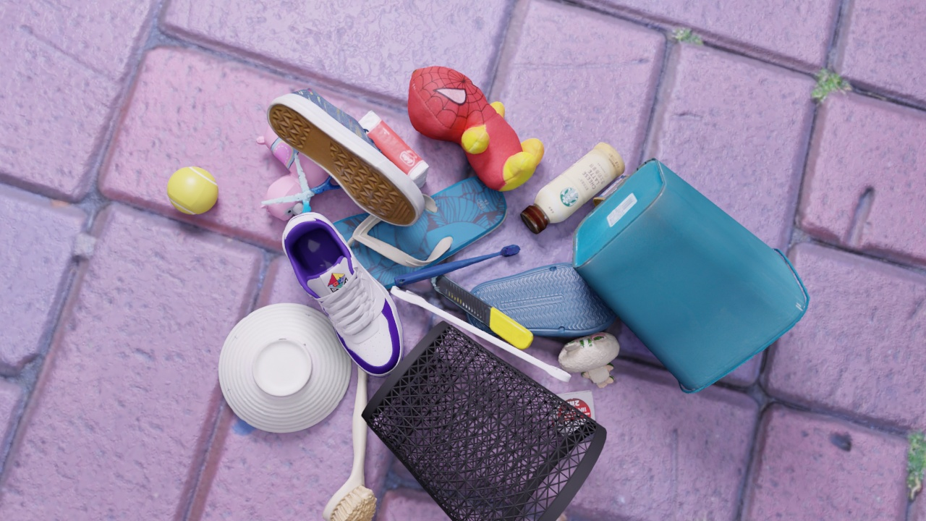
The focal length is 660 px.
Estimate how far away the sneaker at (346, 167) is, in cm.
86.4
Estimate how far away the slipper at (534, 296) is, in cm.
93.5
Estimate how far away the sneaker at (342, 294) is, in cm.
85.0
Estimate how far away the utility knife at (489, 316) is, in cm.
91.4
